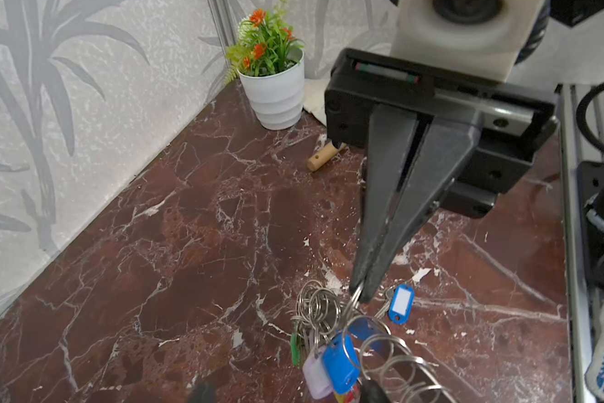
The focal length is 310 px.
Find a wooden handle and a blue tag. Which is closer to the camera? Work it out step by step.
Wooden handle: pixel (315, 163), depth ≈ 53.2 cm
Blue tag: pixel (404, 295), depth ≈ 37.5 cm
Comparison: 37.5 < 53.2
Answer: blue tag
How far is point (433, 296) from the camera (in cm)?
37.2
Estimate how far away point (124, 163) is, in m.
0.639
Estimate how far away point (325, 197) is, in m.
0.503
